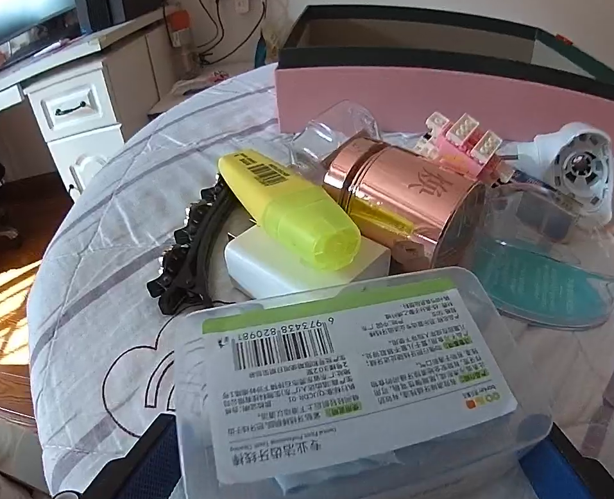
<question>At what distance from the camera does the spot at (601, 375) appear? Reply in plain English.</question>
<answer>Looking through the camera, the spot at (601, 375) is about 108 mm away.</answer>
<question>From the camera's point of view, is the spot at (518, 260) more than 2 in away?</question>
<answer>yep</answer>
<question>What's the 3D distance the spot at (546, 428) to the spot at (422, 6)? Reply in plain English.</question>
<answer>Measured point to point, the spot at (546, 428) and the spot at (422, 6) are 1431 mm apart.</answer>
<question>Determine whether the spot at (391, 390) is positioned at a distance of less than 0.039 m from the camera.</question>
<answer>nope</answer>
